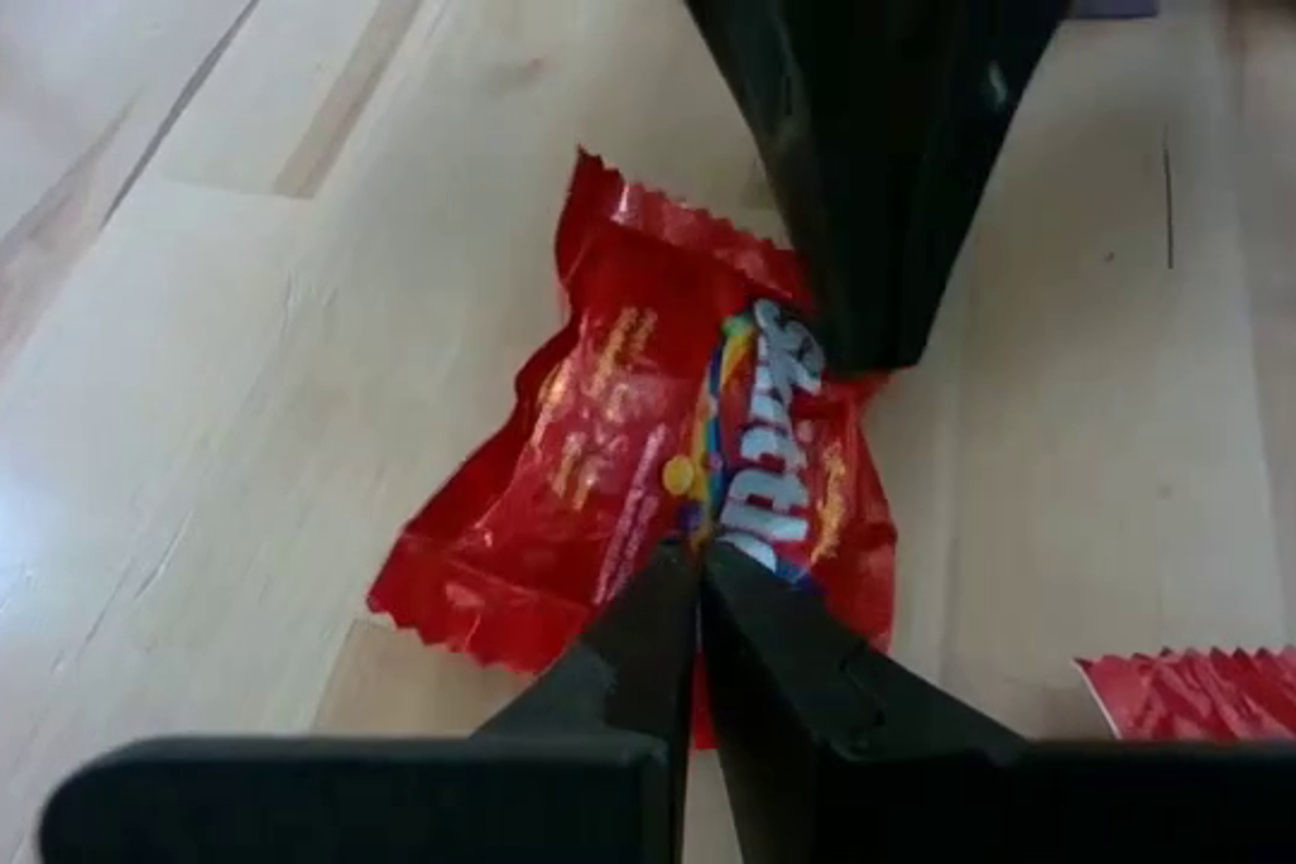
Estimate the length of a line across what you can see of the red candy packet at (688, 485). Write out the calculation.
Real span ≈ 6.2 cm
Opposite edges: (517, 403), (891, 582)
Span in pixels = √((891 − 517)² + (582 − 403)²) = 415 px
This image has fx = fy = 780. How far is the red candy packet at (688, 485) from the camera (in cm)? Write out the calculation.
Distance from the camera = focal length × real span / span in pixels = 780 × 6.2 / 415 = 11.7 cm
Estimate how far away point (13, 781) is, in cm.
11.5
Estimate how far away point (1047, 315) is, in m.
0.14
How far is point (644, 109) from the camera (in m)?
0.17
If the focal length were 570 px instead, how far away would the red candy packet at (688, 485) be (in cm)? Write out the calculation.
Distance from the camera = focal length × real span / span in pixels = 570 × 6.2 / 415 = 8.5 cm
